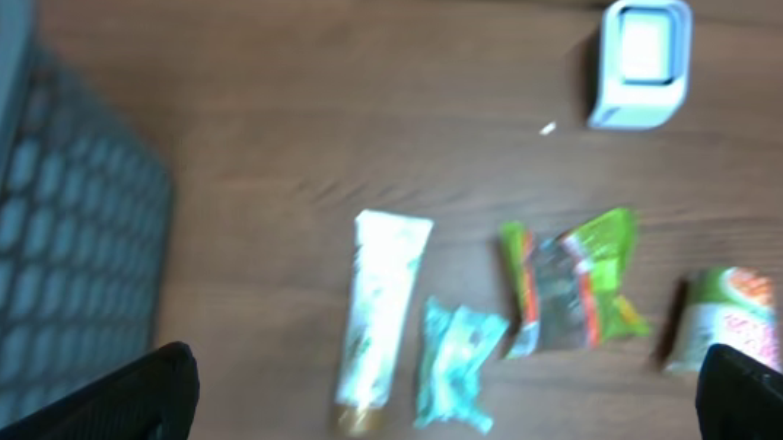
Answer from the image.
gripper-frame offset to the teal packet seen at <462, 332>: right by 2 centimeters; down by 24 centimeters; forward by 29 centimeters
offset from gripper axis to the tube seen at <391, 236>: left by 5 centimeters; down by 18 centimeters
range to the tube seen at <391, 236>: 50 centimeters
